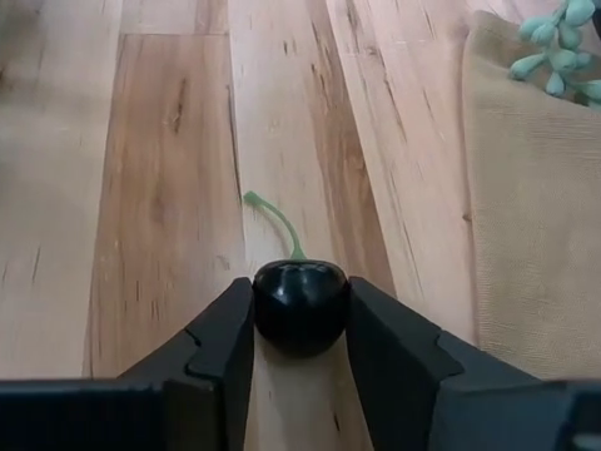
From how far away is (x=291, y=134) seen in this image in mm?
145

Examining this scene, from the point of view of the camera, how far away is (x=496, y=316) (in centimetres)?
12.4

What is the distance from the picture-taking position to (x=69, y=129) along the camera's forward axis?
131mm

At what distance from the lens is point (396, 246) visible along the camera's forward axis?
0.428 ft

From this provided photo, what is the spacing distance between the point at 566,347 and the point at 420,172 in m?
0.069

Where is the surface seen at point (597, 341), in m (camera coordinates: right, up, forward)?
(0.088, -0.035, 0.127)

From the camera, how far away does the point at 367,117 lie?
155mm

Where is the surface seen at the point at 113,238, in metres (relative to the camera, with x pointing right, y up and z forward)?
(-0.056, -0.004, 0.116)

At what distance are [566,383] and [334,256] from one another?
0.087 metres

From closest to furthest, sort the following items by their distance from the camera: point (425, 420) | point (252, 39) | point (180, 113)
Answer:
1. point (425, 420)
2. point (180, 113)
3. point (252, 39)

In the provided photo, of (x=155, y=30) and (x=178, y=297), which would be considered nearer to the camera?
(x=178, y=297)

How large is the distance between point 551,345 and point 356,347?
0.219 feet

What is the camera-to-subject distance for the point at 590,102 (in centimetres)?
16.2

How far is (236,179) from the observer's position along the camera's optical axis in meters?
0.133

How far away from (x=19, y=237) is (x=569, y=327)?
165 millimetres

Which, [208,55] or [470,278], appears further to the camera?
[208,55]

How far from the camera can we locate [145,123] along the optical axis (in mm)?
138
